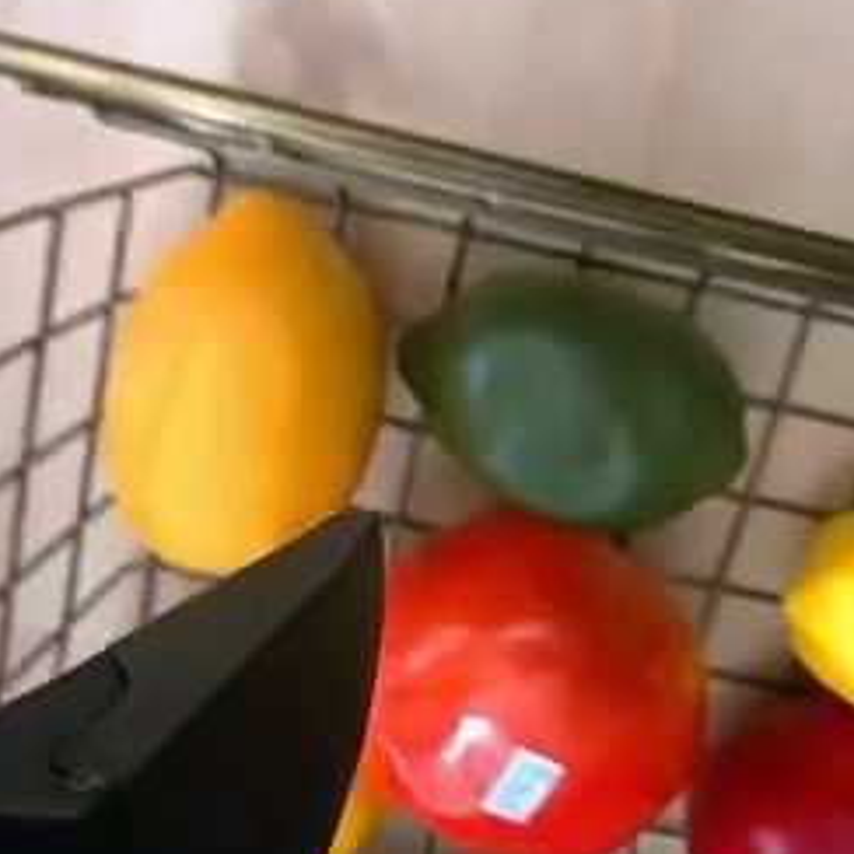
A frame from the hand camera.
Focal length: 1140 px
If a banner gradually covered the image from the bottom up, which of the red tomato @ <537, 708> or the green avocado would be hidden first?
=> The red tomato.
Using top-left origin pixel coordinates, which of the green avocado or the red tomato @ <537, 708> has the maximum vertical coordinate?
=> The red tomato.
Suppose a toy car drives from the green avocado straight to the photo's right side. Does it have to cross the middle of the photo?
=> No.
